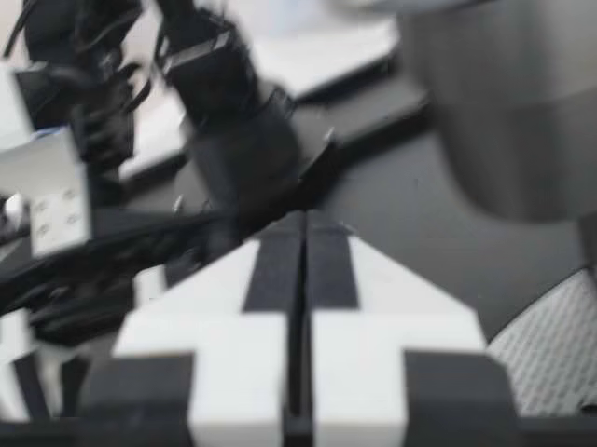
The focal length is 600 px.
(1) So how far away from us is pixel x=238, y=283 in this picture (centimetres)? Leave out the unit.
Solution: 8.2
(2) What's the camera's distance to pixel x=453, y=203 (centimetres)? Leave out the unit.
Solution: 55.3
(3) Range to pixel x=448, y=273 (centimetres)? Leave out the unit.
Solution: 48.5
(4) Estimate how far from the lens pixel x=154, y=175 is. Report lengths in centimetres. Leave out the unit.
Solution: 86.4
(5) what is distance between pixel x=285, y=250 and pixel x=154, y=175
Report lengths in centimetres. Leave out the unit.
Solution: 80.2
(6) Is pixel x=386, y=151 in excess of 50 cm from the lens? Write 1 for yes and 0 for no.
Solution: 1
